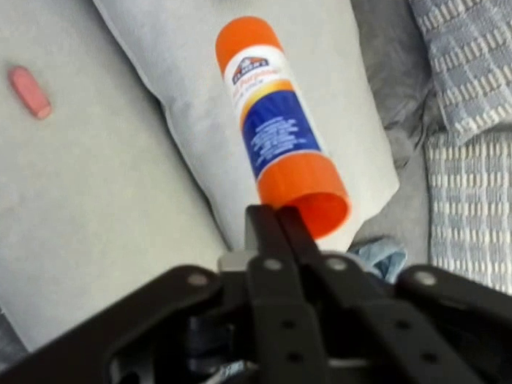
| closer to camera (the glue stick vs the plain gray pillow at pixel (184,59)) | the glue stick |
| direct distance the neighboring pillow at pixel (56,199)–the glue stick at pixel (273,118) | 47cm |
| depth of the neighboring pillow at pixel (56,199) | 62cm |
